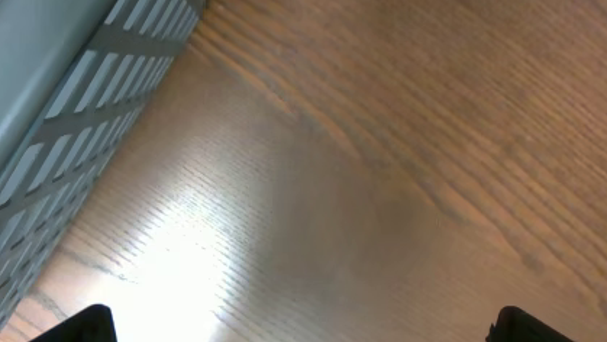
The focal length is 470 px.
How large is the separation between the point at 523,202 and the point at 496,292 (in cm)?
8.0

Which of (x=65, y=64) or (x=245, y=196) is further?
(x=245, y=196)

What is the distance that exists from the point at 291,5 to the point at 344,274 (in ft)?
0.720

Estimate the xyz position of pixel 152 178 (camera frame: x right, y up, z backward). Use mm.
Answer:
(-120, -6, -375)

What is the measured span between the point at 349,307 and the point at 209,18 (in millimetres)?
260

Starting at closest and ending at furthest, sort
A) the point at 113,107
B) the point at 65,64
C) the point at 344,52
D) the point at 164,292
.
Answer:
1. the point at 65,64
2. the point at 113,107
3. the point at 344,52
4. the point at 164,292

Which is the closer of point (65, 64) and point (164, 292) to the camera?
point (65, 64)

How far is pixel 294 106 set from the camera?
369 millimetres

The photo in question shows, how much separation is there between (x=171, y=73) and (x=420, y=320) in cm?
28.9

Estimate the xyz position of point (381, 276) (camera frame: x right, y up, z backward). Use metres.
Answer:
(0.065, -0.087, -0.394)

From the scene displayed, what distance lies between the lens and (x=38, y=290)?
387 mm

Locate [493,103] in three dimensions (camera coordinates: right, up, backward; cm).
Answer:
(15.0, 5.4, -37.3)

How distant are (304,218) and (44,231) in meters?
0.189

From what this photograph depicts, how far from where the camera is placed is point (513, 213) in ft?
1.274

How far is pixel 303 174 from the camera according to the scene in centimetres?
37.8

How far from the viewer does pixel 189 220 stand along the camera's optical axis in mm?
381

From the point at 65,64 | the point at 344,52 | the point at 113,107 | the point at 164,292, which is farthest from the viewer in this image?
the point at 164,292

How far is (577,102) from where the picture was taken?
0.375 metres

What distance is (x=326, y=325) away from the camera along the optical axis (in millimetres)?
400

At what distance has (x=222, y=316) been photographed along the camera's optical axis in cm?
39.6

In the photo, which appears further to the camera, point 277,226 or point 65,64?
point 277,226

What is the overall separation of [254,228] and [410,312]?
0.151m

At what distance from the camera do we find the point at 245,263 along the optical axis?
1.275 ft
